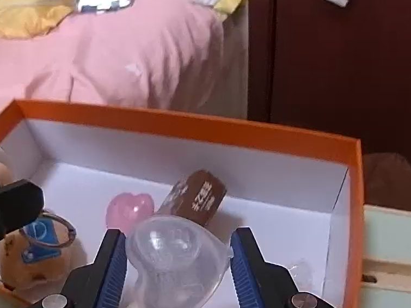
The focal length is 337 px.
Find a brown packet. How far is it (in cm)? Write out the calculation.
Location: (194, 198)
Endpoints: (173, 187), (214, 214)
Size in the image = sqrt((214 - 173)^2 + (214 - 187)^2) = 49 px
Actual size ≈ 2.9 cm
Distance = focal length * actual size / size in the image = 337 * 2.9 / 49 = 19.9 cm
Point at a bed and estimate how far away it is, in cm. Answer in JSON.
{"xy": [79, 64], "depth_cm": 57.3}
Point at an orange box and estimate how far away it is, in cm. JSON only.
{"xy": [355, 217], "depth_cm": 13.8}
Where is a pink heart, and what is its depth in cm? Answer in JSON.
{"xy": [129, 208], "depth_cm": 20.7}
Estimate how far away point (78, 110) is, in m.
0.22
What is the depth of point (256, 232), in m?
0.20
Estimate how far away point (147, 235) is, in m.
0.12
